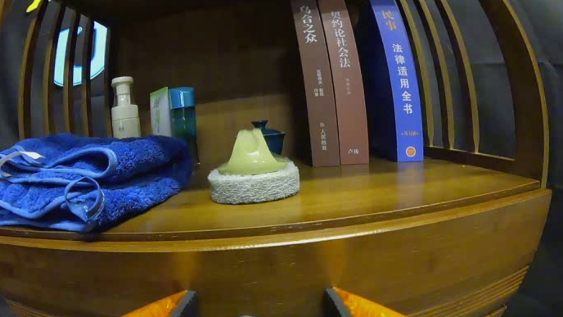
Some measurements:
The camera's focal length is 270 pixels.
Answer this for the image: the point at column 173, row 201 closer to the camera than the point at column 362, row 273?
A: No B: Yes
A: No
Looking at this photo, what's the depth of the point at column 120, row 156?
A: 31.3 cm B: 4.5 cm C: 8.7 cm D: 16.5 cm
D: 16.5 cm
How far away does the point at column 99, row 111 sit from the point where this was shot?
A: 60.8 cm B: 39.6 cm
B: 39.6 cm
